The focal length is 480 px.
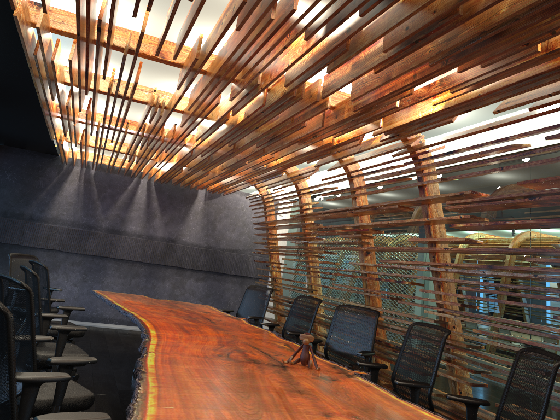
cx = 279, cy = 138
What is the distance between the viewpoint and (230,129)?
529 centimetres

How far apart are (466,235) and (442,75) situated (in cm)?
293

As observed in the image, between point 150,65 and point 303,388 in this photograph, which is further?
point 150,65

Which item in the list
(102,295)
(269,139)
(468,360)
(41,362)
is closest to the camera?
(41,362)

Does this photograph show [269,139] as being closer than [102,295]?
Yes

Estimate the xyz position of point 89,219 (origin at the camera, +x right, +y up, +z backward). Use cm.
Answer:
(-375, -161, -947)

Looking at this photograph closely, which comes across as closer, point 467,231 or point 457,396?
point 457,396

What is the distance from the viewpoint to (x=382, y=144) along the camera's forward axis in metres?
4.97

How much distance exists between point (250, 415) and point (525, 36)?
2464 mm

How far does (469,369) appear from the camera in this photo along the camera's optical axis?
164 inches

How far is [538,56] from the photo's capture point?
2861 mm

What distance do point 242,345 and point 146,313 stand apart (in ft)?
5.92

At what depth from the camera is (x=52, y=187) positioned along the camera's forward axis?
9332mm

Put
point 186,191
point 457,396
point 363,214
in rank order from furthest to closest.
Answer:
point 186,191 → point 363,214 → point 457,396

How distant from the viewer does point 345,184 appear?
28.5 ft

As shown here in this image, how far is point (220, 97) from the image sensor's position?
4.54m

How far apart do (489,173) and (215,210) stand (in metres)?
7.26

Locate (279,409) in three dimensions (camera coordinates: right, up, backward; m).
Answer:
(0.00, -1.36, -2.40)

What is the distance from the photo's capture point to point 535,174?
505cm

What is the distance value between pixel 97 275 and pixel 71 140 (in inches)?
136

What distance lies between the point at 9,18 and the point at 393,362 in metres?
4.93

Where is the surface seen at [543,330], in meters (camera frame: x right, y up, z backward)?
(2.51, -1.83, -4.57)

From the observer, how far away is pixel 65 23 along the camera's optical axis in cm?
388
